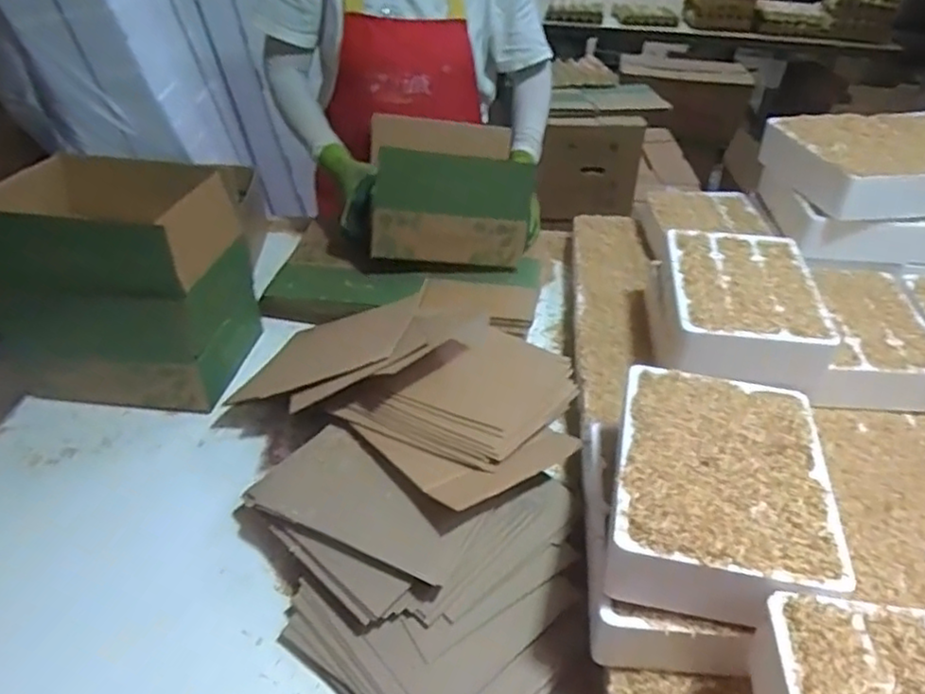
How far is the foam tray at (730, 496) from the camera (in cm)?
61.2
